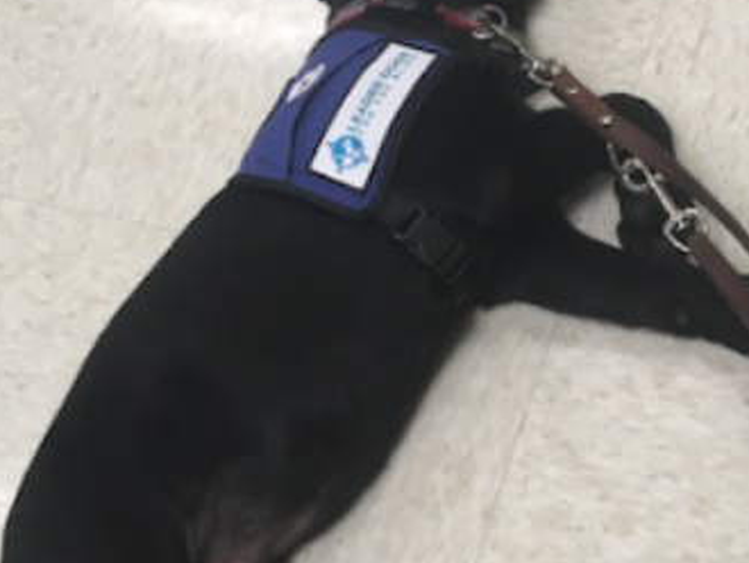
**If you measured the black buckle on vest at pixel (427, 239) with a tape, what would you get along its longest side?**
A ruler laid along the black buckle on vest at pixel (427, 239) would read about 2.5 inches.

